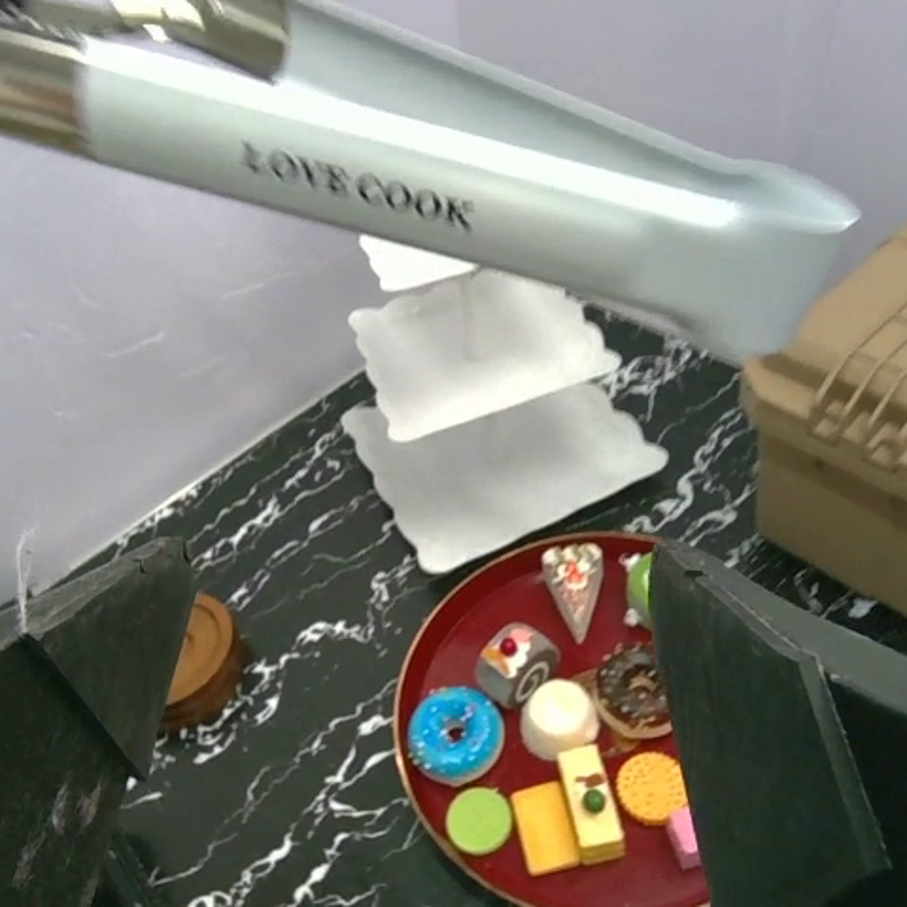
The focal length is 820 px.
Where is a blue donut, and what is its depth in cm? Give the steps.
Location: (458, 726)
Edges: (420, 770), (491, 699)
Span in pixels = sqrt((491 - 420)^2 + (770 - 699)^2) = 100 px
True span: about 7.0 cm
Depth = focal length * true span / span in pixels = 820 * 7.0 / 100 = 57.4 cm
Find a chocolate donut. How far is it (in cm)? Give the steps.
Location: (630, 688)
Edges: (621, 646), (638, 739)
Span in pixels = sqrt((638 - 621)^2 + (739 - 646)^2) = 95 px
True span: about 6.5 cm
Depth = focal length * true span / span in pixels = 820 * 6.5 / 95 = 56.1 cm
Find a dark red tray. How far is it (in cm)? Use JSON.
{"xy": [503, 596], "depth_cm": 68.8}
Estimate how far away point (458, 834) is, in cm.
54.8
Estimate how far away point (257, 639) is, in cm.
70.6
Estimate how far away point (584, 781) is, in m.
0.530
